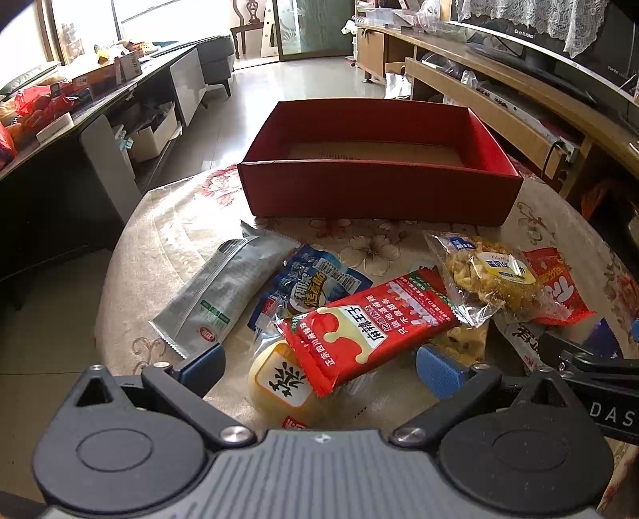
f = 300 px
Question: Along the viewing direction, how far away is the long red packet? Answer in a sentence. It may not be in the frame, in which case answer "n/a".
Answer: The distance between the camera and the long red packet comes out to 18 centimetres.

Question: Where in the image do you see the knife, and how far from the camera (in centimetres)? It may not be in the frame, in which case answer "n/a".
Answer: n/a

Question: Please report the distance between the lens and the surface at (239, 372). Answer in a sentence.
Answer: As far as I can tell, the surface at (239, 372) is 21 centimetres from the camera.

